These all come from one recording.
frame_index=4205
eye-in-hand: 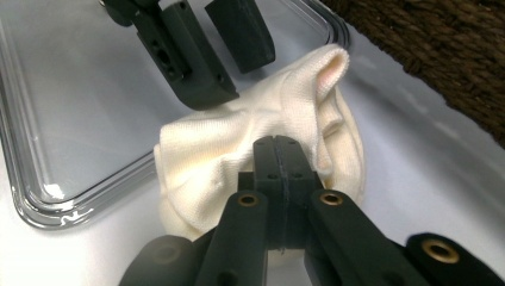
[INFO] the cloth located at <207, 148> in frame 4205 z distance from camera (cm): 9.0
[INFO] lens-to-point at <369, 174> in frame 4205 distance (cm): 11.8
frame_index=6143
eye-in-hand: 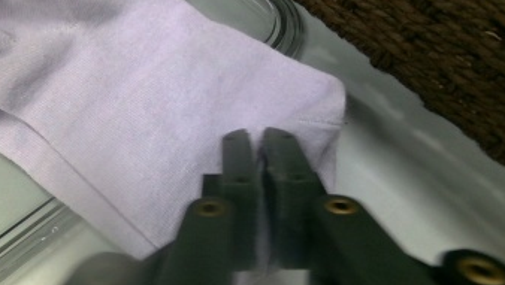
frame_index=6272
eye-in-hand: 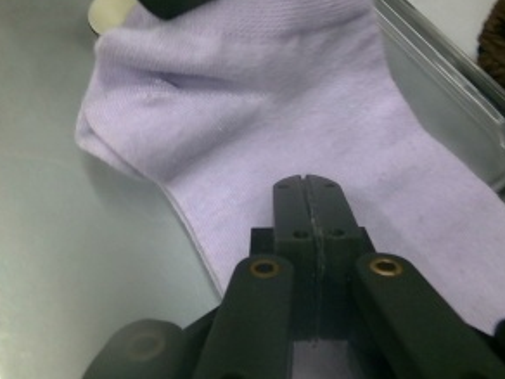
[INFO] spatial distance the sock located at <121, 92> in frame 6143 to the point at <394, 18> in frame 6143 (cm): 10.2
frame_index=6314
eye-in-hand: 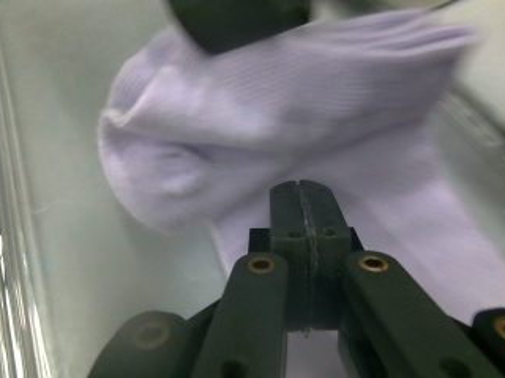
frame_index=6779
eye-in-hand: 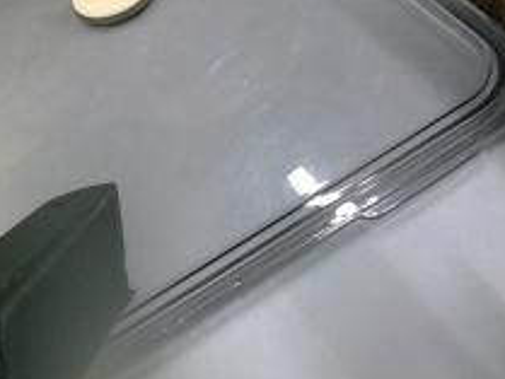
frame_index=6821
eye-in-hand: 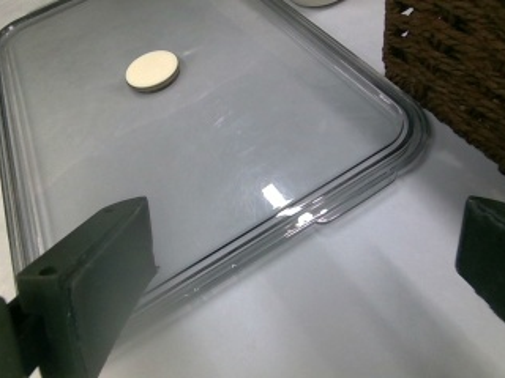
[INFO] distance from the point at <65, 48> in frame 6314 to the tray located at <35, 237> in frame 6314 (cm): 11.2
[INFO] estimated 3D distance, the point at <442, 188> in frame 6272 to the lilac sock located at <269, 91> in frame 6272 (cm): 5.5
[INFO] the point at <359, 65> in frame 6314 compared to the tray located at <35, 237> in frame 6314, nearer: point at <359, 65> in frame 6314
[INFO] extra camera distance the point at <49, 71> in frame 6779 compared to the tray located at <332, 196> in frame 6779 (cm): 6.3
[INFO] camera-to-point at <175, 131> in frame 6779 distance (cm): 18.3
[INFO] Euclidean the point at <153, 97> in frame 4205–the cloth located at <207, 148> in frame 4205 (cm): 8.0
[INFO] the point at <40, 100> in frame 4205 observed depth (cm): 16.1
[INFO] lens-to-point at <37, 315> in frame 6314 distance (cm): 12.2
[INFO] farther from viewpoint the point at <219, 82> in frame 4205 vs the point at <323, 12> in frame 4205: point at <323, 12> in frame 4205
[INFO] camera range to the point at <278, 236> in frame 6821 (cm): 14.7
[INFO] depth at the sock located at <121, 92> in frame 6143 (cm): 10.8
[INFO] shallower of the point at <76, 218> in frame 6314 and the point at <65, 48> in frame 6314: point at <76, 218> in frame 6314
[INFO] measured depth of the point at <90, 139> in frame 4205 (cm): 14.4
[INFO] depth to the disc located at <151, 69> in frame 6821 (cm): 22.3
